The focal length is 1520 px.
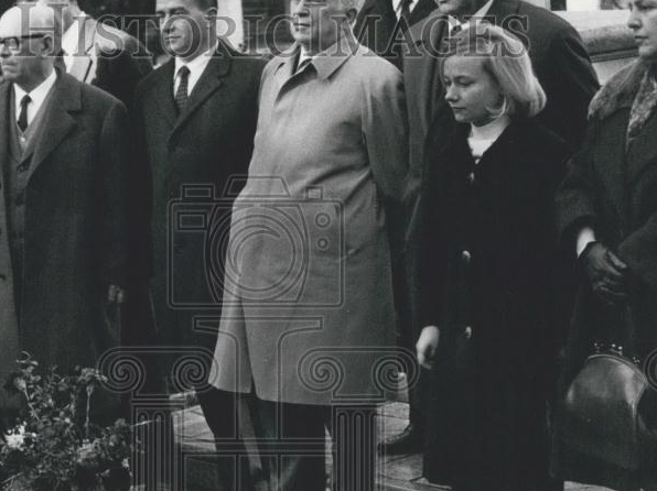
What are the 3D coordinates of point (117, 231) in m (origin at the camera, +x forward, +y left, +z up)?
(6.19, 0.86, 0.06)

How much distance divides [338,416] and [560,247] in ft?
4.24

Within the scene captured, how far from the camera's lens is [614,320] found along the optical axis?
4703 mm

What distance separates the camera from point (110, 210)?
6219 millimetres

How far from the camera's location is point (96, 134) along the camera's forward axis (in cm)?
621

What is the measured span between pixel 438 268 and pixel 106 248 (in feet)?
5.21

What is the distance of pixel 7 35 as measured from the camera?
616cm

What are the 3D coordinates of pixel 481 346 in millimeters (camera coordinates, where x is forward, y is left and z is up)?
(5144, -512, -339)

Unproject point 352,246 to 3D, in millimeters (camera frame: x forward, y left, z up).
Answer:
(5721, -89, -2)

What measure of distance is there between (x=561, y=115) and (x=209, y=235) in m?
1.73

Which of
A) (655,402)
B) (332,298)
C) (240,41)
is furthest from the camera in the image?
(240,41)

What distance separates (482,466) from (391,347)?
751mm

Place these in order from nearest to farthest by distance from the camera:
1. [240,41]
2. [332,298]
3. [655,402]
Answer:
[655,402] → [332,298] → [240,41]

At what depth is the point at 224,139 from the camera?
6223mm

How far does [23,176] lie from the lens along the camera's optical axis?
6.18 meters

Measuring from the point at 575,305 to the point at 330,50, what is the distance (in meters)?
1.51

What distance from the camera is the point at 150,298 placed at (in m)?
6.78

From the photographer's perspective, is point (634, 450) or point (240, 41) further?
point (240, 41)

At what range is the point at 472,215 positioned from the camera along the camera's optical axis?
5.13m

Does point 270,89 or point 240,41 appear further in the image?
point 240,41

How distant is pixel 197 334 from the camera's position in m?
6.31

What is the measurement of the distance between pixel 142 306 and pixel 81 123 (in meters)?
0.95
